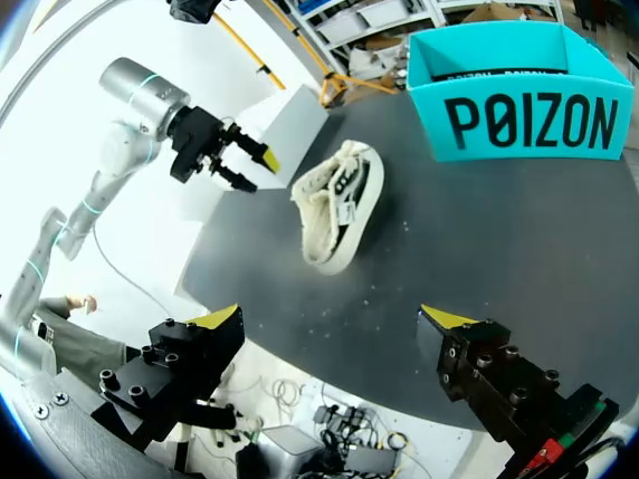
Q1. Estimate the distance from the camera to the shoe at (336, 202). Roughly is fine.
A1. 36cm

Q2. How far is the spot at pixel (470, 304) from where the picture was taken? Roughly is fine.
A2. 24cm

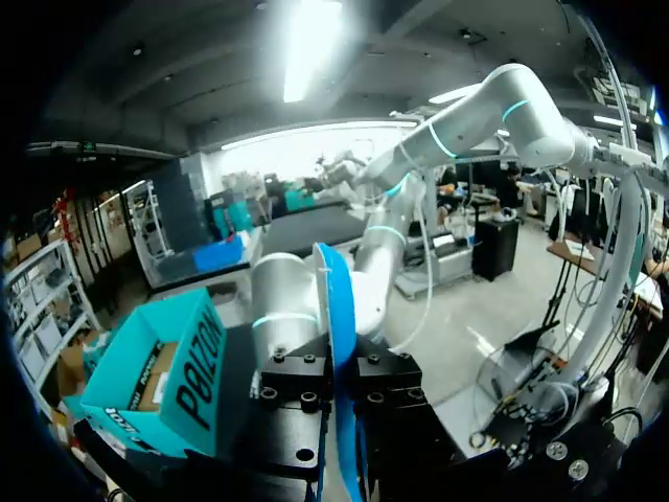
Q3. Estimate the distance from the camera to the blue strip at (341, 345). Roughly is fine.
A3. 10cm

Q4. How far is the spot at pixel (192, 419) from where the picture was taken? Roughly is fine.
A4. 22cm

